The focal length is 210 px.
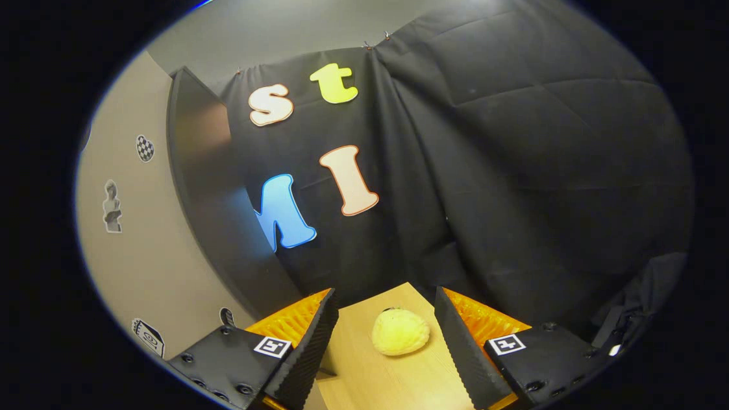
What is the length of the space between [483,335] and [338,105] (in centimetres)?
95.1

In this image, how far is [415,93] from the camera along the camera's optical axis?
29.17 inches

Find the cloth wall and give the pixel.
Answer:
(519, 162)

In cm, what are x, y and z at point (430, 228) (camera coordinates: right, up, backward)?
(26.9, -10.7, -81.1)

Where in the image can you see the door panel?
[142,241]

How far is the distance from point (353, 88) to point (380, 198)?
59.5cm

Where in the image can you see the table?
[383, 383]

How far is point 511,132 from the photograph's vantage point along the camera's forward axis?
48.5cm

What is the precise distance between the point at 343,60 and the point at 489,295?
1.425 metres

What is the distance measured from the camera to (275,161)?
731 millimetres

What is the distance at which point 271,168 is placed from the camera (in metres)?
0.726

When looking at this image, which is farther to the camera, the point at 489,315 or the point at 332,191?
the point at 332,191

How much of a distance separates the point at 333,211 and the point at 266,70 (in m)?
0.829

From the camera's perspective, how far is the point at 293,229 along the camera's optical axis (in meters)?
0.737

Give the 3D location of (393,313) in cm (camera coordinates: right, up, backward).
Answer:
(7.8, -36.8, -54.2)

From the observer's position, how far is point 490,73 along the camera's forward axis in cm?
45.7

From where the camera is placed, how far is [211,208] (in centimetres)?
30.8

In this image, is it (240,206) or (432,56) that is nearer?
(240,206)

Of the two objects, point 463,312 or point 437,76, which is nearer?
point 463,312

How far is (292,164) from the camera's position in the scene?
2.470 ft
